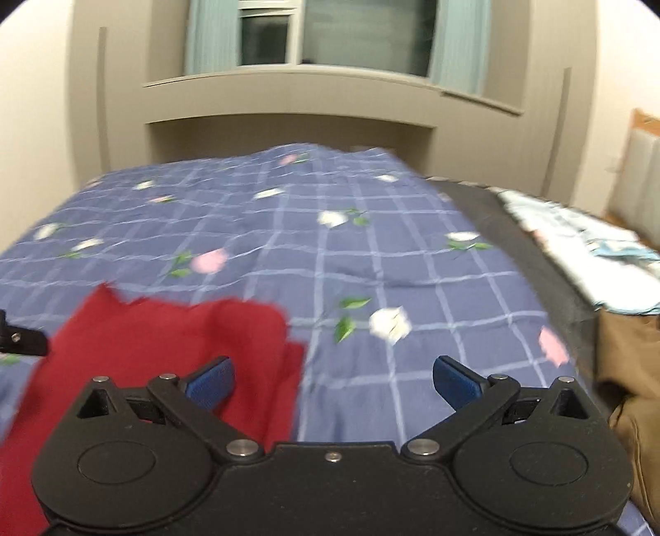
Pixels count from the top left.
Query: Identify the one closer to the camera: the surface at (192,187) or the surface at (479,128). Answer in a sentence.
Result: The surface at (192,187) is in front.
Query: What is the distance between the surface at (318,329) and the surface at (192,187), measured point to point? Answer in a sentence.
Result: My estimate is 527 mm.
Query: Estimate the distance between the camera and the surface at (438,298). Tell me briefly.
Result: Depth: 318 mm.
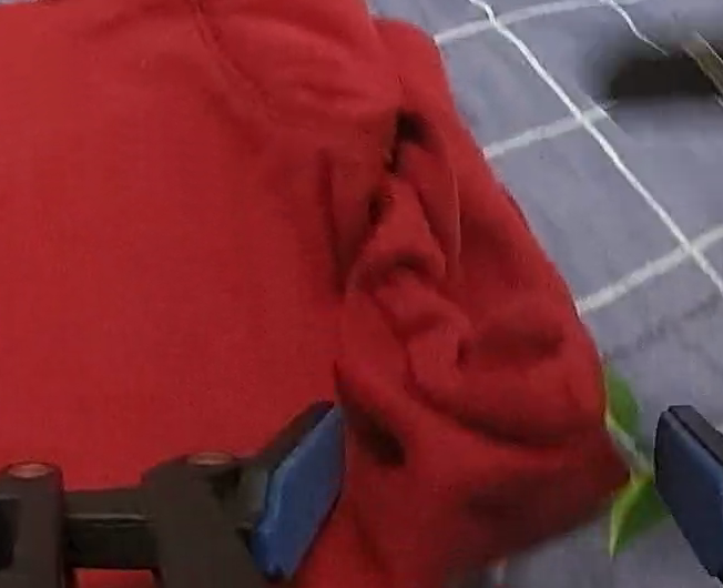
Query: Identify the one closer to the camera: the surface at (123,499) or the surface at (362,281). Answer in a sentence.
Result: The surface at (123,499) is in front.
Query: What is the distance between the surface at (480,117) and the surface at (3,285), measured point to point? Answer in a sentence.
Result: My estimate is 188 mm.
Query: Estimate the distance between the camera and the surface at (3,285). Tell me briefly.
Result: Depth: 221 mm.
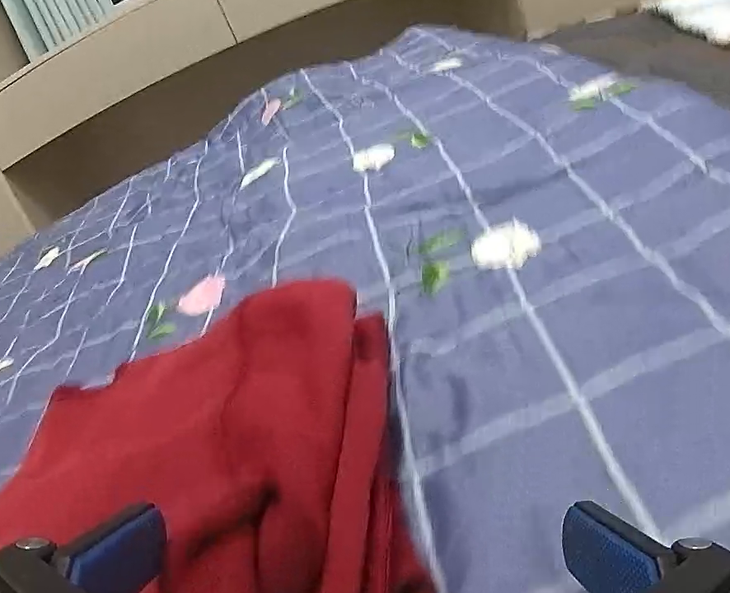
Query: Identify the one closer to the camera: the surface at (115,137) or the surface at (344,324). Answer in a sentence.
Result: The surface at (344,324) is in front.
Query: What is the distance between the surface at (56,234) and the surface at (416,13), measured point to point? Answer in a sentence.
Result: My estimate is 1280 mm.
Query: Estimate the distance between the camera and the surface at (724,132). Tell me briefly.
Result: Depth: 329 mm.
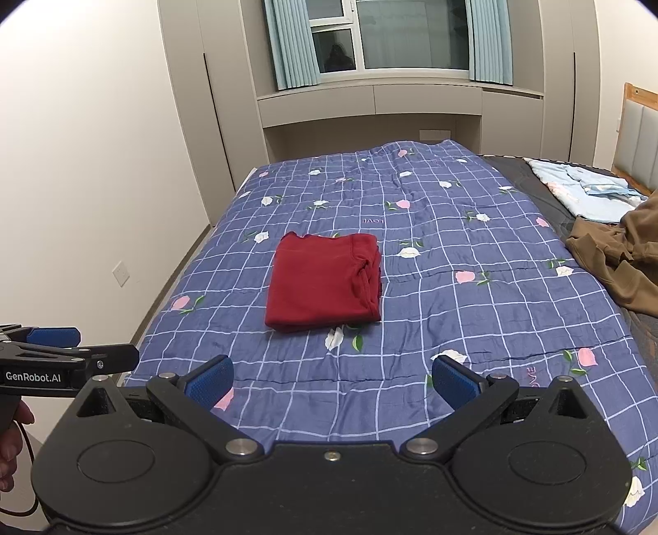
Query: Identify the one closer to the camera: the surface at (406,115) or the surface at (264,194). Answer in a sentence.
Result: The surface at (264,194) is in front.
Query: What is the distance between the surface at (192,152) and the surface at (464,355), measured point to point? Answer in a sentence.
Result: My estimate is 2032 mm.
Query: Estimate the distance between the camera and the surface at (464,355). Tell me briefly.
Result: Depth: 425 mm.
